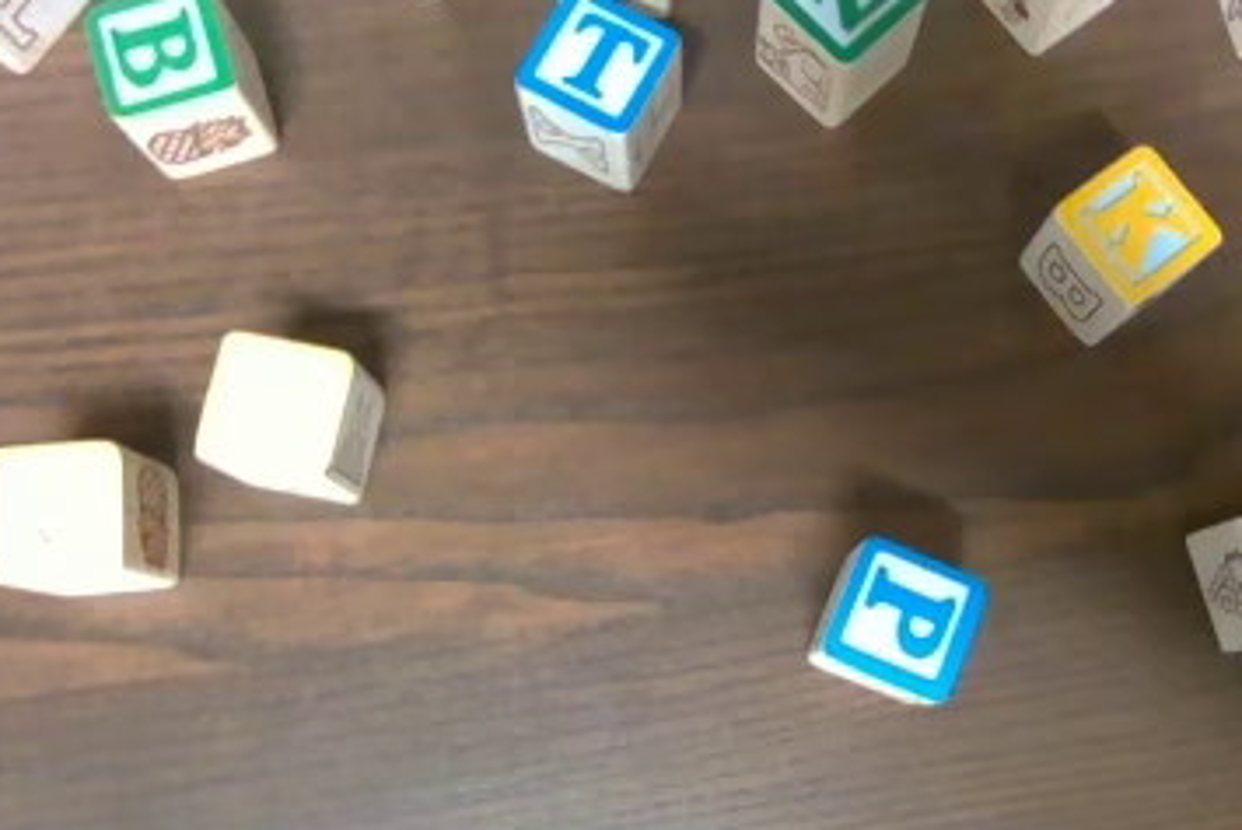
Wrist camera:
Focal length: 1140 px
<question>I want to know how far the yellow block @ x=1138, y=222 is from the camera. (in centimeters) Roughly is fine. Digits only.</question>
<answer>27</answer>
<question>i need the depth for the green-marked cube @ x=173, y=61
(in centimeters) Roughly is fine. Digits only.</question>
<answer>26</answer>
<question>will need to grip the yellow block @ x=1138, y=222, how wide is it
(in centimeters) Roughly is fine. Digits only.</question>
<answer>3</answer>
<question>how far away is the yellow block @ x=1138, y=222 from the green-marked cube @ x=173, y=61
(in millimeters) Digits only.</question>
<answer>229</answer>
